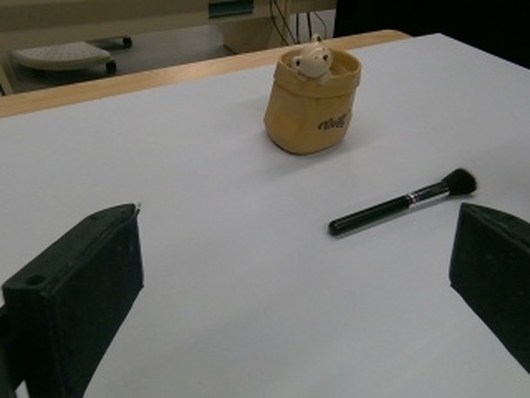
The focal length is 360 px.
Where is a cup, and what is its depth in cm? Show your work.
Location: (313, 103)
Opposite edges: (298, 155), (324, 45)
Span in the image = sqrt((324 - 298)^2 + (155 - 45)^2) = 113 px
Actual span ≈ 9.8 cm
Distance from the camera = focal length * actual span / span in the image = 360 * 9.8 / 113 = 31.2 cm
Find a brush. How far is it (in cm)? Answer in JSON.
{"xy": [395, 204], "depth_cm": 28.7}
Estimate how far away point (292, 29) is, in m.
1.786
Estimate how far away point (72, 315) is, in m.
0.064
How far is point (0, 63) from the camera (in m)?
1.197
